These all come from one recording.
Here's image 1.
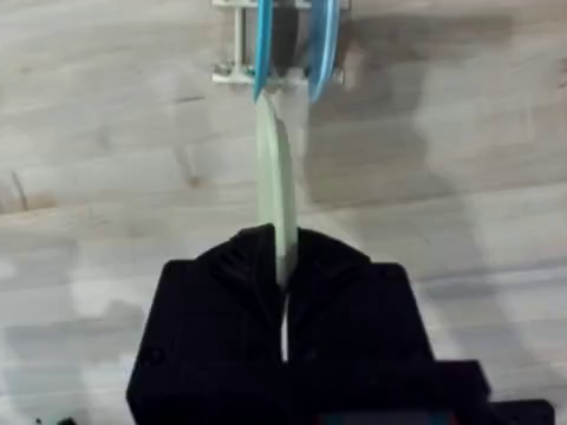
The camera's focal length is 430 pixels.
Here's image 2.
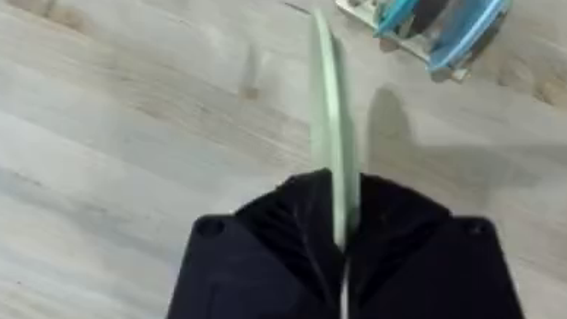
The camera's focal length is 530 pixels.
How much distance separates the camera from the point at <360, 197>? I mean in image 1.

44.7 cm.

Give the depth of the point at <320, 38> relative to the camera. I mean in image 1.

32.4 cm.

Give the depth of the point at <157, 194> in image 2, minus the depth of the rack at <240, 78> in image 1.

7.2 cm.

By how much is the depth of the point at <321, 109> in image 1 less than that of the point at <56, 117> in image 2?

7.0 cm.

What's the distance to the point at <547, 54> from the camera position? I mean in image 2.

43.5 cm.

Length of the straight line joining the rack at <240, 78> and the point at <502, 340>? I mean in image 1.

39.2 cm.

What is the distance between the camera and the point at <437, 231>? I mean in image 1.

44.9 cm.

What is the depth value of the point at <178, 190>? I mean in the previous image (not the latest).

46.2 cm.

